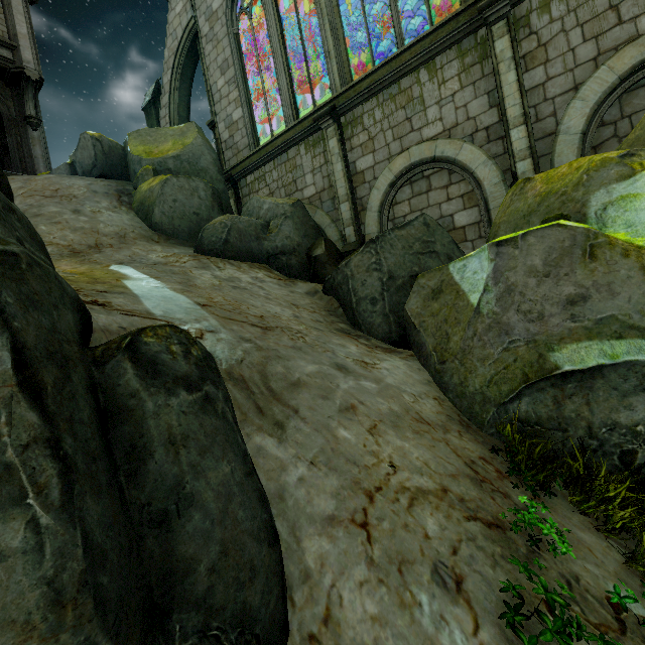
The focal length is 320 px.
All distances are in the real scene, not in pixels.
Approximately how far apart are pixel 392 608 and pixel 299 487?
0.98 metres

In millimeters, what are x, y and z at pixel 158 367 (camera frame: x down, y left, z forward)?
(240, 875, 1723)

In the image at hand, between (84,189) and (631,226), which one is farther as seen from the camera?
(84,189)

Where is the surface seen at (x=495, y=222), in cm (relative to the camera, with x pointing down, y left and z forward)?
(-202, -348, 650)

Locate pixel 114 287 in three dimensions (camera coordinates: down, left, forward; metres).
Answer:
(-0.50, 2.98, 4.61)

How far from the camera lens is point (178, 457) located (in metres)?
1.59

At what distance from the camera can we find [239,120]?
13.5 metres

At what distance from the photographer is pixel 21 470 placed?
3.31 ft

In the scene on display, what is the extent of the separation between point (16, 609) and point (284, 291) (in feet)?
22.0

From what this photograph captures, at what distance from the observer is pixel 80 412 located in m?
1.28

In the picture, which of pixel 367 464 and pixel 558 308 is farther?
pixel 558 308

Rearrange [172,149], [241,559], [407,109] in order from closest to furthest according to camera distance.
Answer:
[241,559] < [407,109] < [172,149]

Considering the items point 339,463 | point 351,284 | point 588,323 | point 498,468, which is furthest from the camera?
point 351,284

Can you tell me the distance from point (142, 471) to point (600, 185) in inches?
236

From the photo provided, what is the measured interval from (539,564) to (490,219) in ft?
25.9

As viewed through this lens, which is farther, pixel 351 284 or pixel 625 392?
pixel 351 284

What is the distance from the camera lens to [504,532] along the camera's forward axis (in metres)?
2.63

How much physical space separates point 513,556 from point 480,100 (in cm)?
975

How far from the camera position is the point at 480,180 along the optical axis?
27.3 ft

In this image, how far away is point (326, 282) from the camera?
25.8 ft

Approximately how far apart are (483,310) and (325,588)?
11.7 feet

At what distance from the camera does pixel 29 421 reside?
1.07 meters

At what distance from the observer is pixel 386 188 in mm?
9797
